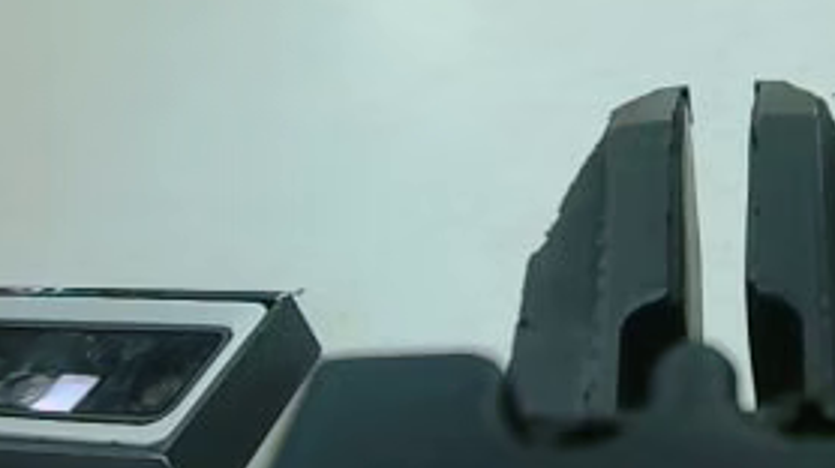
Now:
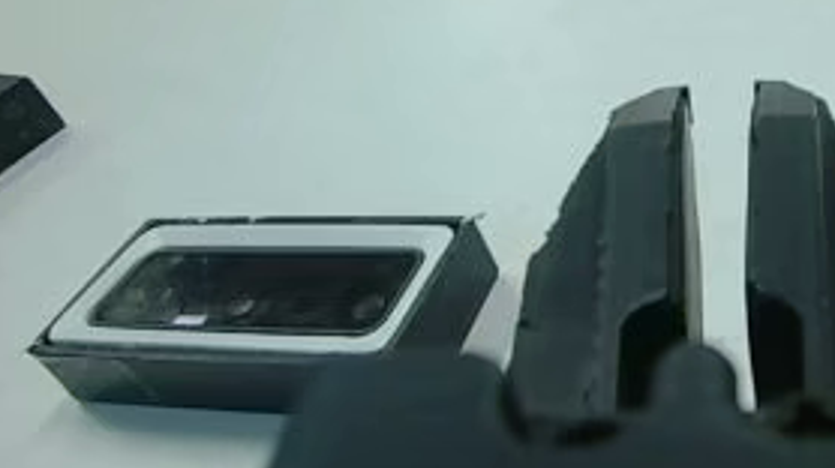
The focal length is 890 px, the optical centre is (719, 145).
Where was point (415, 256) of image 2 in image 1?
[222, 335]
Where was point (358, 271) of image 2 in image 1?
[159, 351]
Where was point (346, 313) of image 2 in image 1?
[136, 397]
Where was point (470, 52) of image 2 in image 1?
[332, 114]
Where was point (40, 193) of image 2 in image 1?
out of view
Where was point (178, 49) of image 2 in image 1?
[30, 102]
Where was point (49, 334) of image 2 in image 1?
out of view
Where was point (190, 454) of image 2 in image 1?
out of view
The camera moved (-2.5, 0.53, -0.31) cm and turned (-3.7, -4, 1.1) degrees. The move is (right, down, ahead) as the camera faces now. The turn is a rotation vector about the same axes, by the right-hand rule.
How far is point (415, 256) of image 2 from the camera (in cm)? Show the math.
In image 1: (222, 335)
Lens distortion: small
Without the rotation = (222, 335) rotated by (3.7, 4, -1.1) degrees = (309, 279)
Parallax in x = 309 − 415 = -106 px
Pixels from centre = 309 − 719 = -410 px
Depth = (focal length × move right − pixels from centre × move ahead) ÷ parallax = (890 × (-2.5) − (-410) × (-0.31)) ÷ (-106) = (-2225 − 127.1) ÷ (-106) = -2352.1 ÷ (-106) = 22.2 cm
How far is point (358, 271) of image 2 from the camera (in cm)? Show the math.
In image 1: (159, 351)
Lens distortion: small
Without the rotation = (159, 351) rotated by (3.7, 4, -1.1) degrees = (252, 294)
Parallax in x = 252 − 358 = -106 px
Pixels from centre = 252 − 719 = -467 px
Depth = (focal length × move right − pixels from centre × move ahead) ÷ parallax = (890 × (-2.5) − (-467) × (-0.31)) ÷ (-106) = (-2225 − 144.77) ÷ (-106) = -2369.77 ÷ (-106) = 22.4 cm
